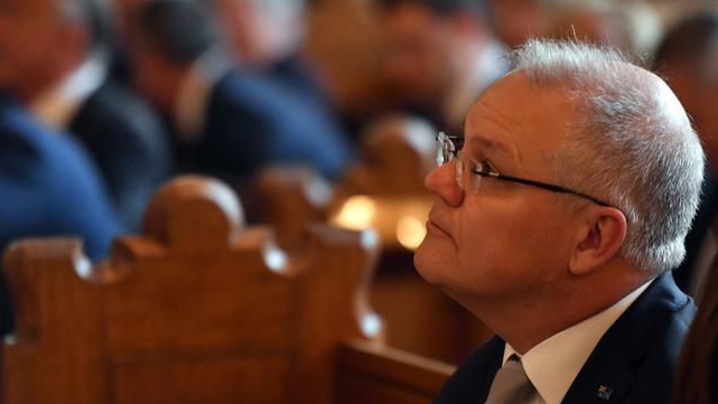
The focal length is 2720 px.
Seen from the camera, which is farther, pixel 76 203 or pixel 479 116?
pixel 76 203

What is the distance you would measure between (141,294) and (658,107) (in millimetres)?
1483

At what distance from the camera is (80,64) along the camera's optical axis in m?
9.87

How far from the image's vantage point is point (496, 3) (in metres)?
14.9

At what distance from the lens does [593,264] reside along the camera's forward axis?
3.37 m

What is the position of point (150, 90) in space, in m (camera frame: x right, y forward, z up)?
(-0.89, 11.65, 0.48)

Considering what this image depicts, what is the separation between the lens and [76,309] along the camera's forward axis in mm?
4539

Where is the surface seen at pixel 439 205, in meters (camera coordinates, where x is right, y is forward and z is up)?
(0.11, 3.58, 0.00)

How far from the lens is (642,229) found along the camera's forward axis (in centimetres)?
338

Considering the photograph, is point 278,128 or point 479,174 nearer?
point 479,174

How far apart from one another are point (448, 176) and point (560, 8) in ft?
32.1

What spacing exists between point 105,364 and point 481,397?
110 centimetres

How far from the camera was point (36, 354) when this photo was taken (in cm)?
446

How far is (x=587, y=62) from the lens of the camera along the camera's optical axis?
3446 millimetres

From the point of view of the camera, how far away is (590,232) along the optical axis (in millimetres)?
3375

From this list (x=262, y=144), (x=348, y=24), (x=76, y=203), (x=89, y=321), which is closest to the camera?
(x=89, y=321)

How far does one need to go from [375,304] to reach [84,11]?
2.44 meters

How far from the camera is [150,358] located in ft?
15.2

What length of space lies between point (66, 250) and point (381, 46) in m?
8.26

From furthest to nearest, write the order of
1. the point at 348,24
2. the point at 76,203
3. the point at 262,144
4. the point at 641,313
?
the point at 348,24
the point at 262,144
the point at 76,203
the point at 641,313

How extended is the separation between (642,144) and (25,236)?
11.5ft

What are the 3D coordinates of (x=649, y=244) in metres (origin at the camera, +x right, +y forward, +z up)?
(0.36, 3.40, -0.05)

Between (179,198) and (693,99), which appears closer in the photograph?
(179,198)
